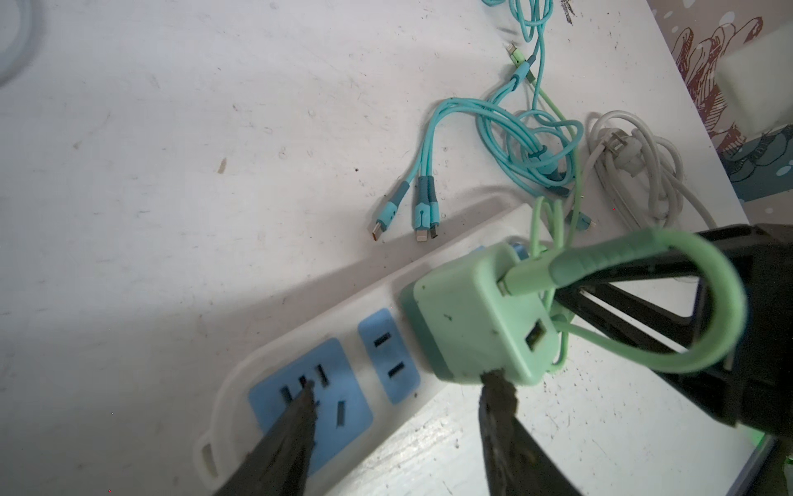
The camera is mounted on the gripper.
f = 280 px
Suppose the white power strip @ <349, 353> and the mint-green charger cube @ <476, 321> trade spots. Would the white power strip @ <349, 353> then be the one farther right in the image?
yes
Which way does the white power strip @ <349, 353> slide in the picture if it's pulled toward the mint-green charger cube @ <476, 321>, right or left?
right
